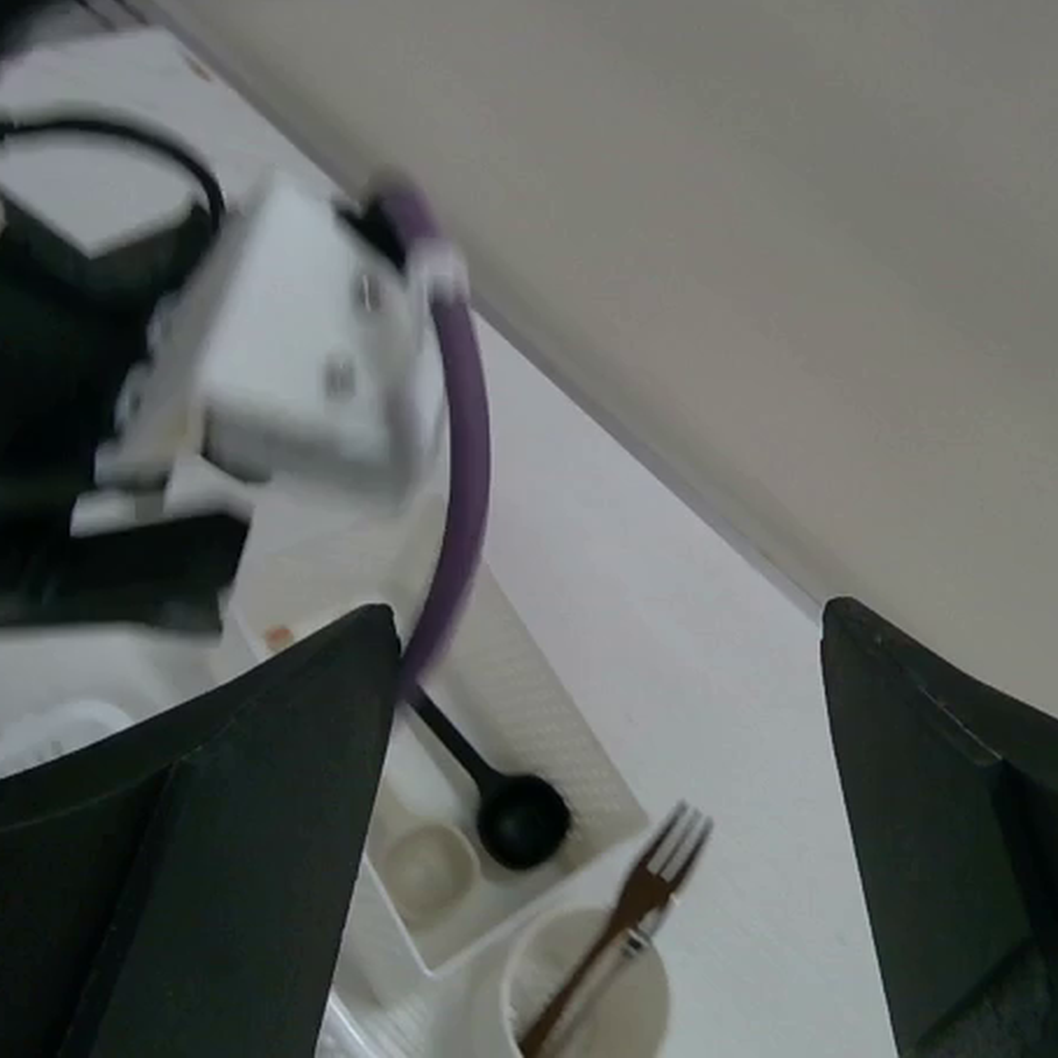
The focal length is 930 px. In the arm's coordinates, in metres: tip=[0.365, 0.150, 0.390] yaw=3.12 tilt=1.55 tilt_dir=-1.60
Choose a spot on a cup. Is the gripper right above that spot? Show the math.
Cup: at (532, 965)
Going straight down, the gripper lands at: (309, 1014)
Gap right in the picture: about 0.087 m
Gap up in the picture: about 0.018 m
Picture right, in the arm's axes = (cos(yaw), sin(yaw)) = (cos(3.12), sin(3.12)) = (-1.000, 0.022)
Picture up, in the arm's axes = (-sin(yaw), cos(yaw)) = (-0.022, -1.000)
Move = gap right * picture right + gap up * picture up = 0.087 * (-1.000, 0.022) + 0.018 * (-0.022, -1.000) = (-0.087, -0.016) m
New position = tip + move = (0.365, 0.150) + (-0.087, -0.016) = (0.278, 0.134) m
Distance to move = sqrt((-0.087)^2 + (-0.016)^2) = 0.088 m
Lined up (within 0.02 m)? 0.088 >= 0.02, so no
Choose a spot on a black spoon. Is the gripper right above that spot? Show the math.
Black spoon: at (523, 812)
Going straight down, the gripper lands at: (309, 1014)
Gap right in the picture: about 0.082 m
Gap up in the picture: about 0.093 m
Picture right, in the arm's axes = (cos(yaw), sin(yaw)) = (cos(3.12), sin(3.12)) = (-1.000, 0.022)
Picture up, in the arm's axes = (-sin(yaw), cos(yaw)) = (-0.022, -1.000)
Move = gap right * picture right + gap up * picture up = 0.082 * (-1.000, 0.022) + 0.093 * (-0.022, -1.000) = (-0.084, -0.091) m
New position = tip + move = (0.365, 0.150) + (-0.084, -0.091) = (0.281, 0.059) m
Distance to move = sqrt((-0.084)^2 + (-0.091)^2) = 0.124 m
Lined up (within 0.02 m)? 0.124 >= 0.02, so no
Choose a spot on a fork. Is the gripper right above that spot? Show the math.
Fork: at (656, 877)
Going straight down, the gripper lands at: (309, 1014)
Gap right in the picture: about 0.123 m
Gap up in the picture: about 0.046 m
Picture right, in the arm's axes = (cos(yaw), sin(yaw)) = (cos(3.12), sin(3.12)) = (-1.000, 0.022)
Picture up, in the arm's axes = (-sin(yaw), cos(yaw)) = (-0.022, -1.000)
Move = gap right * picture right + gap up * picture up = 0.123 * (-1.000, 0.022) + 0.046 * (-0.022, -1.000) = (-0.124, -0.043) m
New position = tip + move = (0.365, 0.150) + (-0.124, -0.043) = (0.241, 0.107) m
Distance to move = sqrt((-0.124)^2 + (-0.043)^2) = 0.131 m
Lined up (within 0.02 m)? 0.131 >= 0.02, so no
